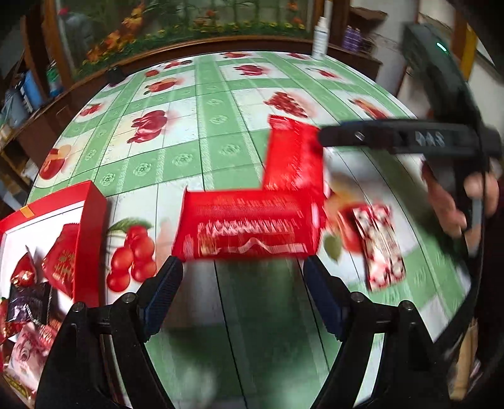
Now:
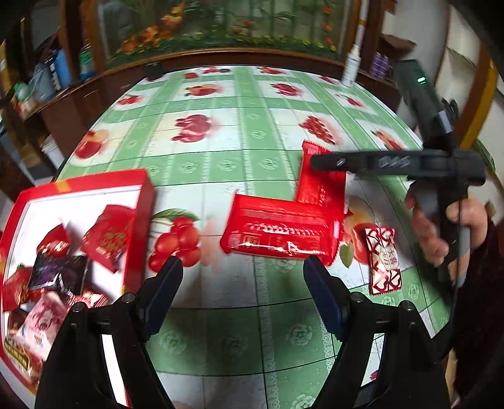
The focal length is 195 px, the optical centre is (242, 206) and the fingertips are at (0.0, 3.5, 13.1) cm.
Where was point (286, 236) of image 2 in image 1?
[250, 232]
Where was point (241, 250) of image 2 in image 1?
[197, 257]
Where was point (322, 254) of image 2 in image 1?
[300, 248]
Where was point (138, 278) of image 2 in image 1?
[96, 300]
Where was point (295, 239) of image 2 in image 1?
[262, 235]
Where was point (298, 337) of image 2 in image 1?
[281, 354]
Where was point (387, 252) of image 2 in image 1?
[384, 236]
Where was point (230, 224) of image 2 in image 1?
[181, 228]
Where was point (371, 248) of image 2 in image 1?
[363, 233]
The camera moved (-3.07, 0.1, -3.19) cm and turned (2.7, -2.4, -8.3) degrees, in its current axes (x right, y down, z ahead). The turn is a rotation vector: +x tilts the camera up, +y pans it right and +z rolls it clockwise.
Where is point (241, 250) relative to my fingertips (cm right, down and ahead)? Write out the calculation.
Match in image 1: (197, 257)
Lens distortion: small
Without the rotation = (197, 257) rotated by (-2.7, 2.4, 8.3) degrees = (197, 260)
Shift in x = 197 - 241 = -44 px
Pixels from centre = 197 - 242 = -45 px
Depth = (focal length * move right - pixels from centre * move ahead) / shift = (195 * (-3.07) - (-45) * (-3.19)) / (-44) = (-598.65 - 143.55) / (-44) = -742.2 / (-44) = 16.9 cm
Right of the camera = (x - centre x) * depth / focal length = (241 - 242) * 16.9 / 195 = -0.1 cm
Down from the camera = (y - centre y) * depth / focal length = (250 - 206) * 16.9 / 195 = 3.8 cm
From the fingertips = (right, down, depth) - fingertips = (-0.1, 3.8, 16.9) - (0.0, 3.5, 13.1) = (-0.1, 0.3, 3.8) cm
Would closing now pinch that exact spot? no
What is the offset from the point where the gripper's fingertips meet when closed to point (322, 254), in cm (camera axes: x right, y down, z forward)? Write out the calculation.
Match in image 1: (300, 248)
Lens distortion: too large to triangulate
Depth ~ 16.0 cm
Right of the camera ~ 7.2 cm
Down from the camera ~ 4.3 cm
From the fingertips = (right, down, depth) - fingertips = (7.2, 4.3, 16.0) - (0.0, 3.5, 13.1) = (7.2, 0.8, 2.9) cm
Would closing now pinch that exact spot? no
